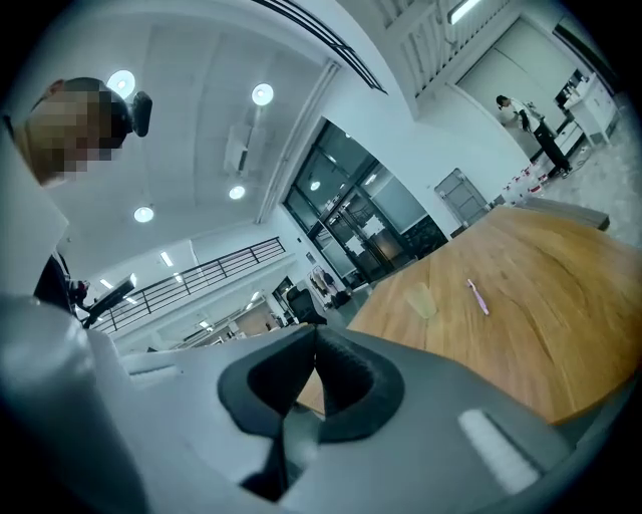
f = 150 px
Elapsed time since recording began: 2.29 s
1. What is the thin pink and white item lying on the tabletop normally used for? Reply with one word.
Brushing
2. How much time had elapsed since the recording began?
2.29 s had elapsed since the recording began.
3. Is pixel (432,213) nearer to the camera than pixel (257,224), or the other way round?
pixel (432,213)
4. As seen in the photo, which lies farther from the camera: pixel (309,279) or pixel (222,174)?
pixel (309,279)
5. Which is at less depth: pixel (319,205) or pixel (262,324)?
pixel (319,205)
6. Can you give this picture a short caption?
Robot gripper beside a wooden table
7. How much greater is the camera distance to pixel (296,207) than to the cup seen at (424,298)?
4.90m
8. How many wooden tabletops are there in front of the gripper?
Just one
